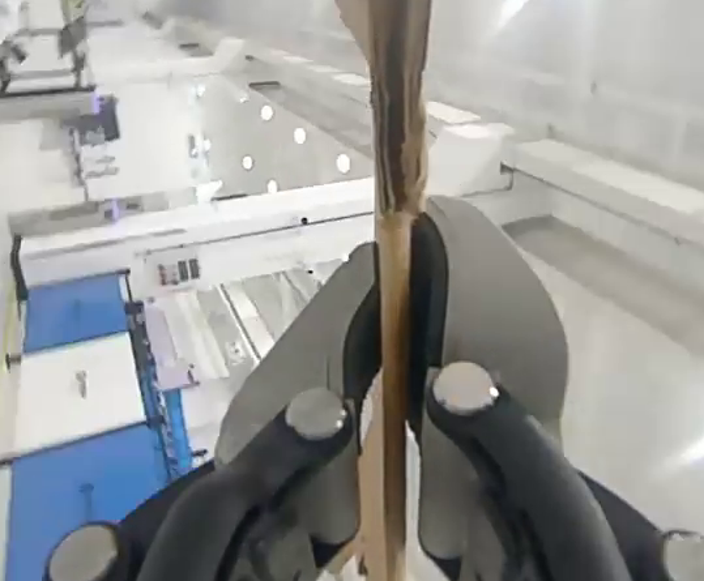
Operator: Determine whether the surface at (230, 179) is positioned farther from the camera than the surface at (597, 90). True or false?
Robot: true
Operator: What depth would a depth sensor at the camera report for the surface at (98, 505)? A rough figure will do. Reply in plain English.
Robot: It's 4.4 m away.
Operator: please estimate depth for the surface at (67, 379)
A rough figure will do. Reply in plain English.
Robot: I'd say 5.3 m.
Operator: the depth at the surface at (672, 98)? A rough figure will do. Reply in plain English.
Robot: 3.8 m from the camera.
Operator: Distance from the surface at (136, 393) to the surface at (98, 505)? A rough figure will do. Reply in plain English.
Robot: Roughly 1.0 m in a straight line.
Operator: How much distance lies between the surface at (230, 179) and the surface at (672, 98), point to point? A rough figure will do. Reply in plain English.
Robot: approx 5.2 m
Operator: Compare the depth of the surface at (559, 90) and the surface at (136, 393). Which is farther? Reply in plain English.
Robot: The surface at (136, 393) is further.
